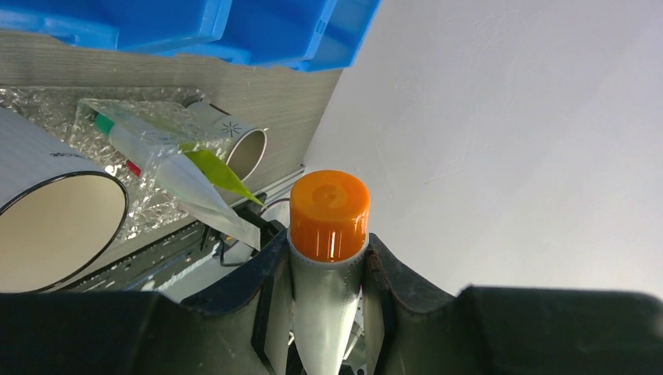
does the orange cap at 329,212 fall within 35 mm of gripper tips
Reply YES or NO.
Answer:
NO
